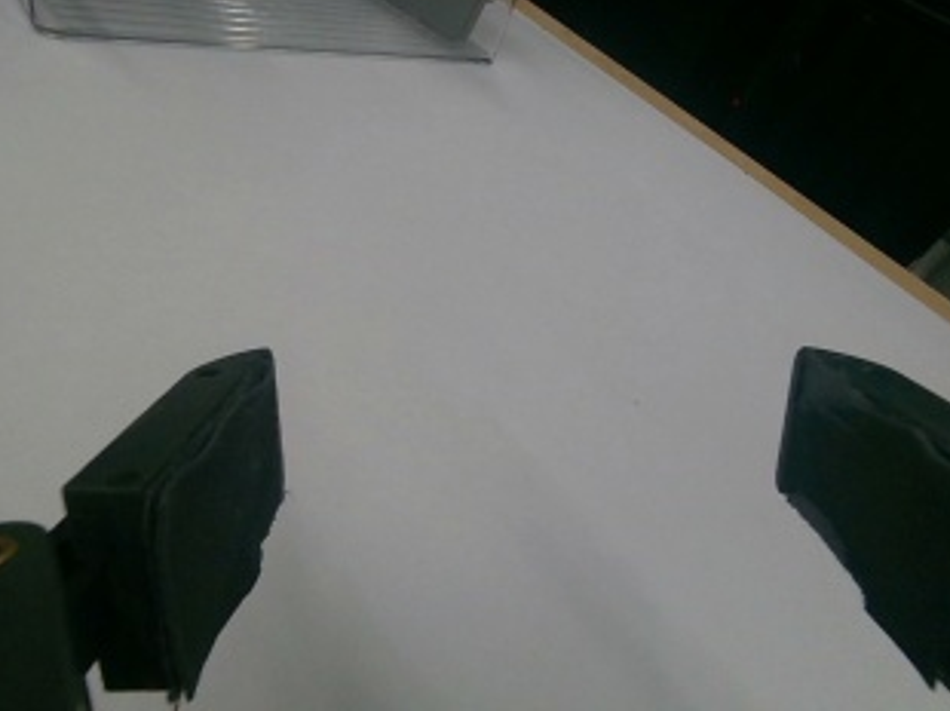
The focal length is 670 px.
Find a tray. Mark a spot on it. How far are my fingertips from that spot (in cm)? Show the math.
Where the fingertips would meet: pixel (523, 381), depth ≈ 11.2 cm
Tray: pixel (249, 13), depth ≈ 34.7 cm
Ahead = object depth − fingertip depth = 34.7 − 11.2 = 23.5 cm
Right of the fingertips ≈ -12.4 cm
Down from the fingertips ≈ -17.9 cm
Distance = √(ahead² + right² + down²) = √(23.5² + (-12.4)² + (-17.9)²) = 32.0 cm
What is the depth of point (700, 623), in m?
0.17
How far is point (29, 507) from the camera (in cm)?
13.9
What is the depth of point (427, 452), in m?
0.18
